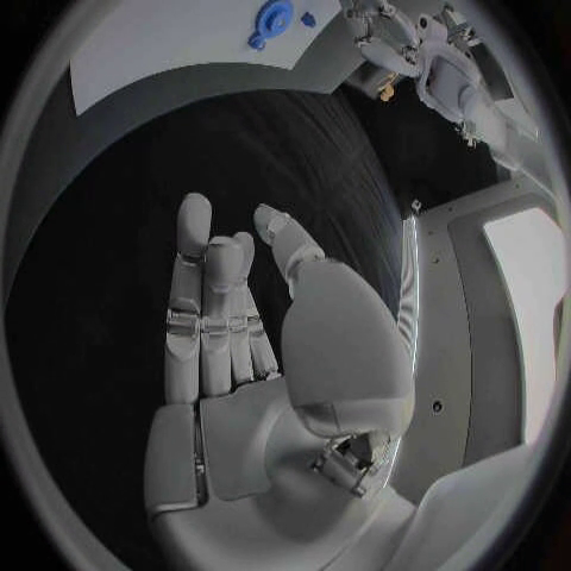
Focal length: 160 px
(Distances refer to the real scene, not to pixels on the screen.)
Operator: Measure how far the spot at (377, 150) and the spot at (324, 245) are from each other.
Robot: 2338 mm
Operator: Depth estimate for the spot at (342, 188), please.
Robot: 1054 mm
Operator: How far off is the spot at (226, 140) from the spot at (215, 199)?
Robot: 255 mm
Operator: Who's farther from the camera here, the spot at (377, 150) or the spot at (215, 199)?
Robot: the spot at (377, 150)
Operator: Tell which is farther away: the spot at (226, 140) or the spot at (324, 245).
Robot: the spot at (324, 245)
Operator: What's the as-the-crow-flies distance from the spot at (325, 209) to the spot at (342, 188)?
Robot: 333 mm
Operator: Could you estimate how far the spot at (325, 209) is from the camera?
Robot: 883 mm
